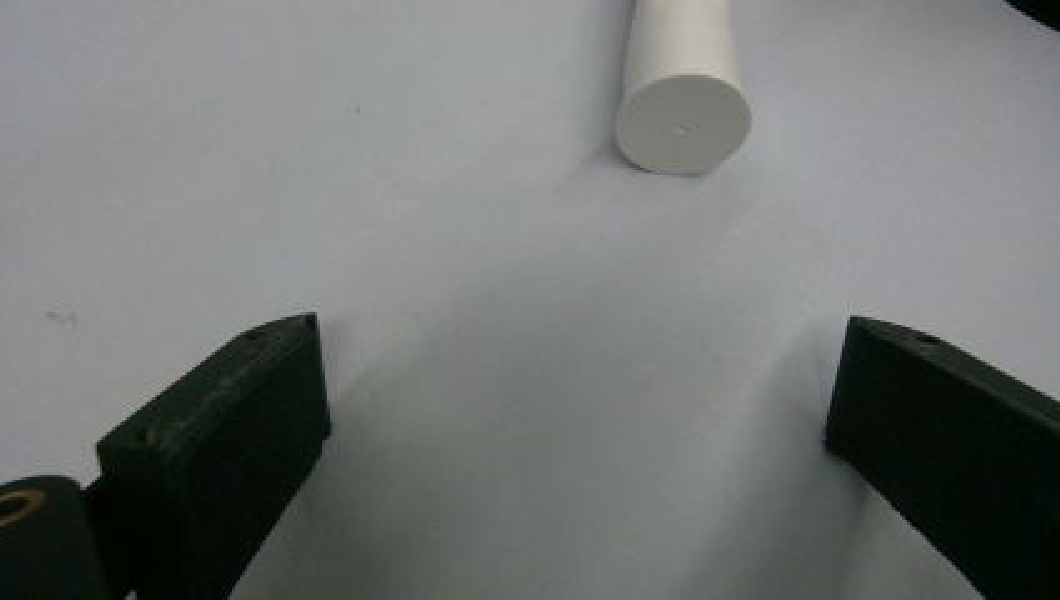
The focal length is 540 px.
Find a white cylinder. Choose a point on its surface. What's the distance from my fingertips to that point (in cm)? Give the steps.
Where the fingertips would meet: pixel (576, 336), depth ≈ 11.4 cm
White cylinder: pixel (683, 126), depth ≈ 11.1 cm
Ahead = object depth − fingertip depth = 11.1 − 11.4 = -0.3 cm
Right of the fingertips ≈ 2.2 cm
Down from the fingertips ≈ -4.3 cm
Distance = √(ahead² + right² + down²) = √((-0.3)² + 2.2² + (-4.3)²) = 4.8 cm
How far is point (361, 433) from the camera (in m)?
0.10
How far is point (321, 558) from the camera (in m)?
0.09
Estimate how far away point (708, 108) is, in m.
0.11
